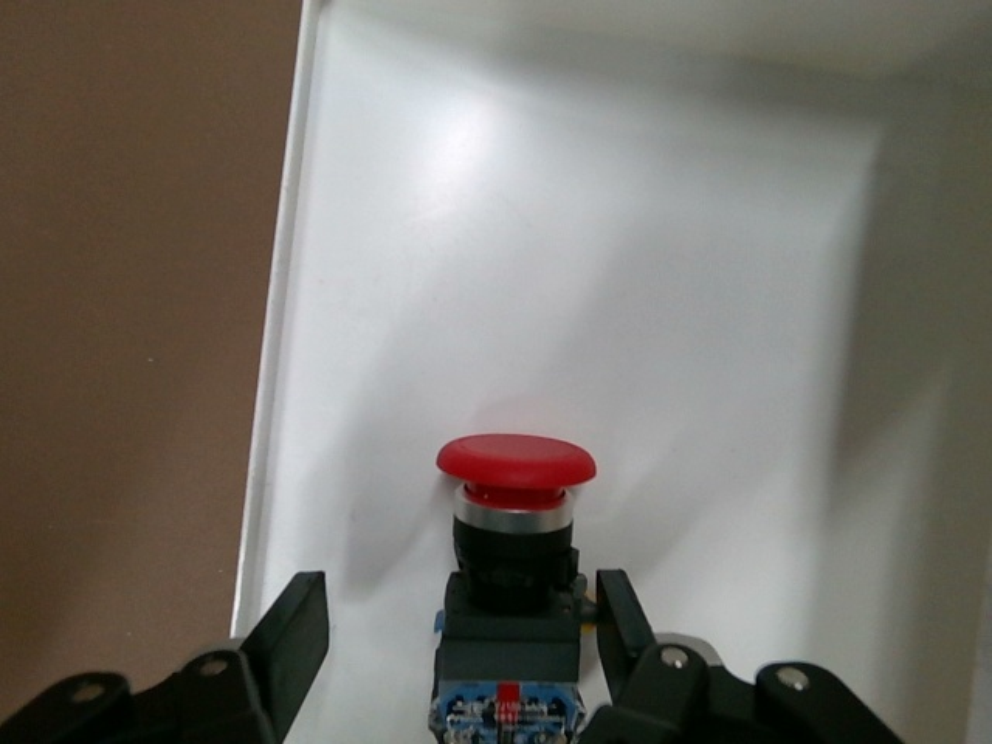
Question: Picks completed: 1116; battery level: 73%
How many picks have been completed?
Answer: 1116 picks have been completed.

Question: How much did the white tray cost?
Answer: Can't tell from the photo

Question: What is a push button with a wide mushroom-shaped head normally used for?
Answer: It is normally pressed by hand to switch or stop a machine.

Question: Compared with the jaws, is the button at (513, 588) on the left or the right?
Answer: right

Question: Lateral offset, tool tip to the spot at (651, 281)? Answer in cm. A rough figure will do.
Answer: 5 cm right

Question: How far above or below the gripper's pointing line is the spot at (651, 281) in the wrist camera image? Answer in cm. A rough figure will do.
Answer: 8 cm up

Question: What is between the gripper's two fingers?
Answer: A red mushroom-head push button

